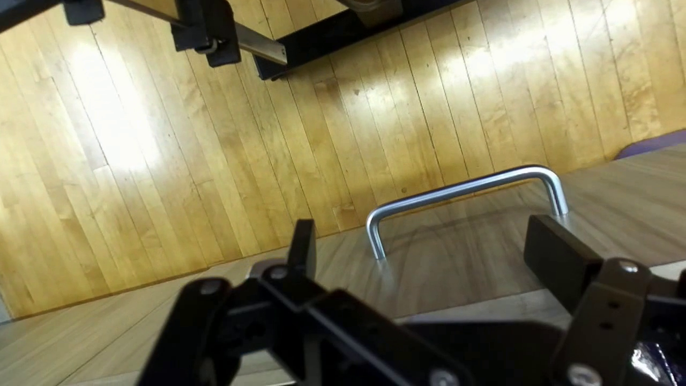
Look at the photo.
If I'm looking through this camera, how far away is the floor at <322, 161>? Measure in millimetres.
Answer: 992
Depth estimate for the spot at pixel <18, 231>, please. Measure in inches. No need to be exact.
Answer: 48
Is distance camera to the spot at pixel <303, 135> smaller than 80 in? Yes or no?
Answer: Yes
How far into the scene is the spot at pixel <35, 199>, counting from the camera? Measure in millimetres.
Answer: 1187
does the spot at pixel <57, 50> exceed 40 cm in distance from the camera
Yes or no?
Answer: Yes
